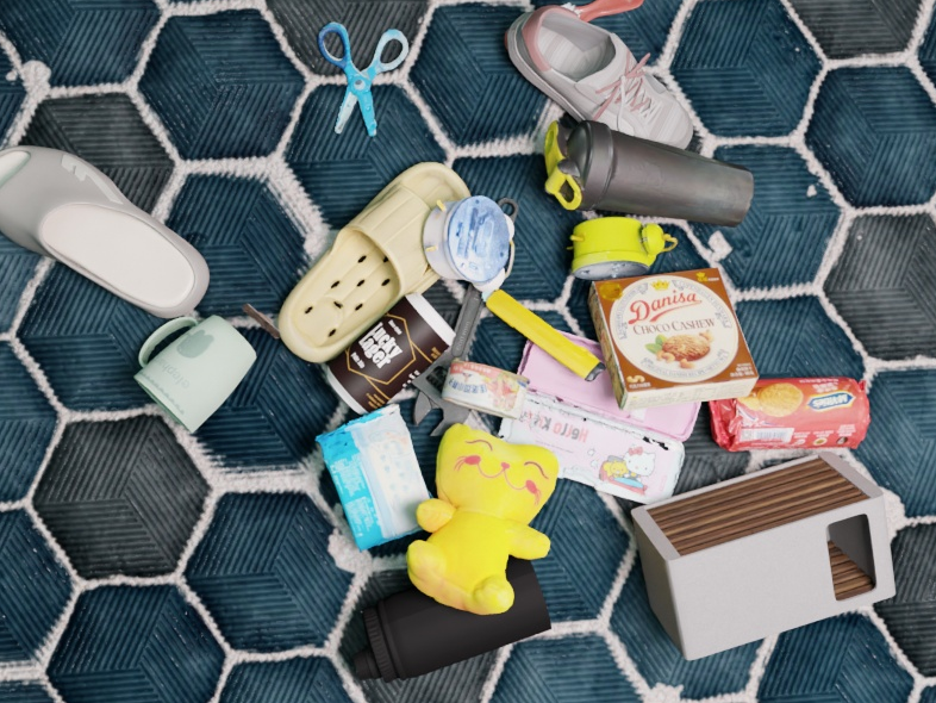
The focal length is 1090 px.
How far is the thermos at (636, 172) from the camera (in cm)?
116.6
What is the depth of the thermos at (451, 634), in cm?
111.9
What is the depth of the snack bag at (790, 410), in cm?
117.7
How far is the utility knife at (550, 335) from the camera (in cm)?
115.7
